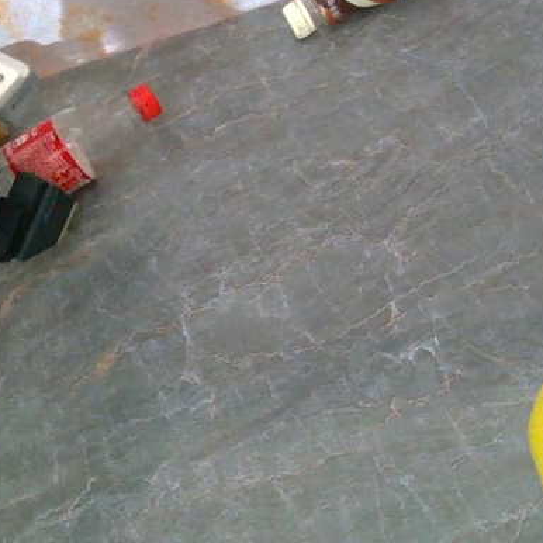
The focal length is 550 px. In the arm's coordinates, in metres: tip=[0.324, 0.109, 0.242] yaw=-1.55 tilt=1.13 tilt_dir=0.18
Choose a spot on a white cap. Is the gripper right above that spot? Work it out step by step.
White cap: pixel (297, 14)
Spot straight below the gripper: (408, 539)
Error right in the picture ≈ -0.026 m
Error up in the picture ≈ 0.391 m
Picture right, in the arm's axes = (cos(yaw), sin(yaw)) = (cos(-1.55), sin(-1.55)) = (0.021, -1.000)
Picture up, in the arm's axes = (-sin(yaw), cos(yaw)) = (1.000, 0.021)
Move = error right × picture right + error up × picture up = -0.026 × (0.021, -1.000) + 0.391 × (1.000, 0.021) = (0.390, 0.034) m
Goal = tip + move = (0.324, 0.109) + (0.390, 0.034) = (0.714, 0.143) m
Length of the move = √(0.390² + 0.034²) = 0.391 m
Lined up (within 0.02 m)? 0.391 ≥ 0.02, so no
